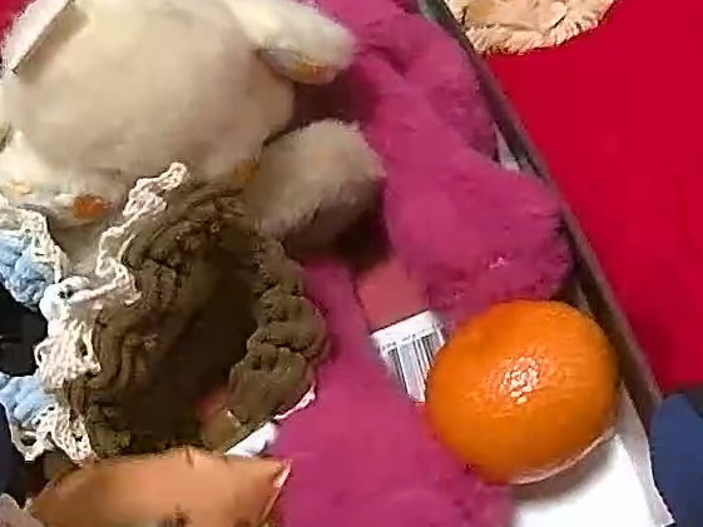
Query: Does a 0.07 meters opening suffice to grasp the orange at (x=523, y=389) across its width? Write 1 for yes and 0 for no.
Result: 1
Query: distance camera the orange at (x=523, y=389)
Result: 13.2 centimeters
